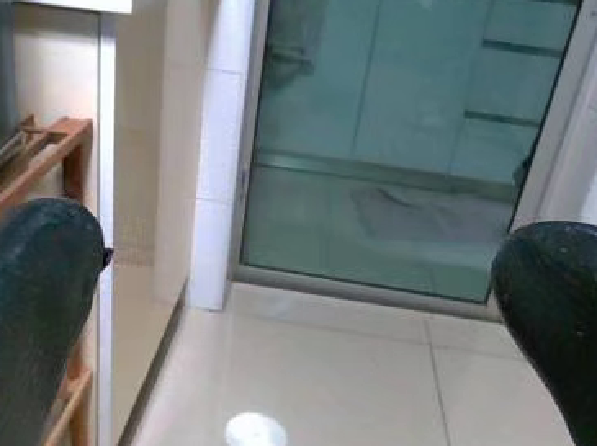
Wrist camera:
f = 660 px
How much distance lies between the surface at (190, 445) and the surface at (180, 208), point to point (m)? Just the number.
0.385
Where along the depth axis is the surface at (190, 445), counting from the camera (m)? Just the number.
1.060
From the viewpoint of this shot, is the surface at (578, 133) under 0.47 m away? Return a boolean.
false
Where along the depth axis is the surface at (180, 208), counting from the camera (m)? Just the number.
1.113
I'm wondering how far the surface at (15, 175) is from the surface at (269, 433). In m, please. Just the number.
0.689
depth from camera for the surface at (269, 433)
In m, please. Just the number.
1.104
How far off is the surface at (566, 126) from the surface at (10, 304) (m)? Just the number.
1.183
